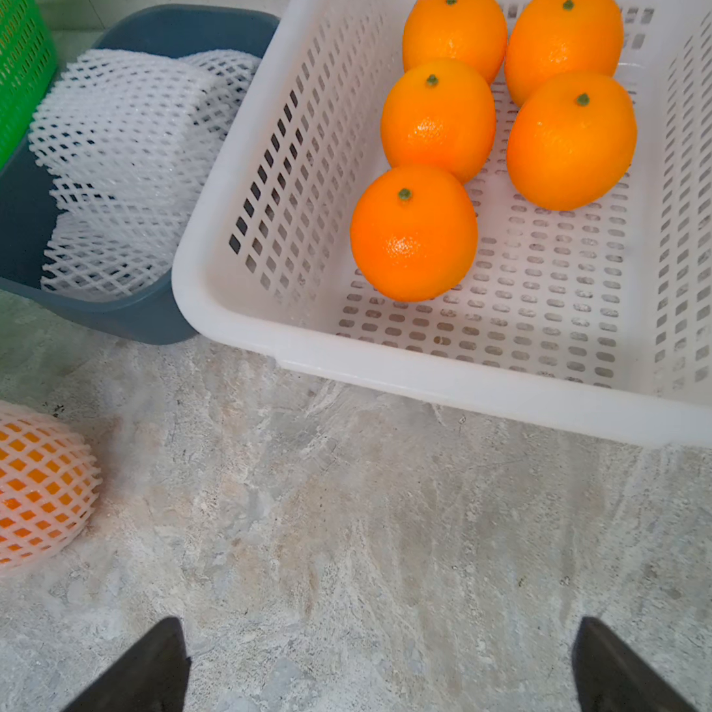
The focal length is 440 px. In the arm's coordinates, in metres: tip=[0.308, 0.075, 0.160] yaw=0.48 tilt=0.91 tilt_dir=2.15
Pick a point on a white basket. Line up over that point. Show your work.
White basket: pixel (672, 313)
Spot straight below the gripper: (409, 622)
Offset right in the image ~ 0.149 m
Offset up in the image ~ 0.145 m
Image right, in the arm's axes = (cos(yaw), sin(yaw)) = (cos(0.48), sin(0.48)) = (0.887, 0.462)
Image up, in the arm's axes = (-sin(yaw), cos(yaw)) = (-0.462, 0.887)
Move = offset right * image right + offset up * image up = 0.149 * (0.887, 0.462) + 0.145 * (-0.462, 0.887) = (0.065, 0.197) m
New position = tip + move = (0.308, 0.075) + (0.065, 0.197) = (0.373, 0.272) m
Length of the move = sqrt(0.065**2 + 0.197**2) = 0.207 m
Lined up already (within 0.02 m)? 0.207 >= 0.02, so no
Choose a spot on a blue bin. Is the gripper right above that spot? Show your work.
Blue bin: pixel (12, 221)
Spot straight below the gripper: (409, 622)
Offset right in the image ~ -0.265 m
Offset up in the image ~ 0.228 m
Image right, in the arm's axes = (cos(yaw), sin(yaw)) = (cos(0.48), sin(0.48)) = (0.887, 0.462)
Image up, in the arm's axes = (-sin(yaw), cos(yaw)) = (-0.462, 0.887)
Move = offset right * image right + offset up * image up = -0.265 * (0.887, 0.462) + 0.228 * (-0.462, 0.887) = (-0.340, 0.080) m
New position = tip + move = (0.308, 0.075) + (-0.340, 0.080) = (-0.032, 0.155) m
Length of the move = sqrt((-0.340)**2 + 0.080**2) = 0.349 m
Lined up (within 0.02 m)? 0.349 >= 0.02, so no
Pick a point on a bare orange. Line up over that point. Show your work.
Bare orange: pixel (455, 25)
Spot straight below the gripper: (409, 622)
Offset right in the image ~ 0.042 m
Offset up in the image ~ 0.338 m
Image right, in the arm's axes = (cos(yaw), sin(yaw)) = (cos(0.48), sin(0.48)) = (0.887, 0.462)
Image up, in the arm's axes = (-sin(yaw), cos(yaw)) = (-0.462, 0.887)
Move = offset right * image right + offset up * image up = 0.042 * (0.887, 0.462) + 0.338 * (-0.462, 0.887) = (-0.119, 0.319) m
New position = tip + move = (0.308, 0.075) + (-0.119, 0.319) = (0.189, 0.394) m
Length of the move = sqrt((-0.119)**2 + 0.319**2) = 0.340 m
Lined up already (within 0.02 m)? 0.340 >= 0.02, so no
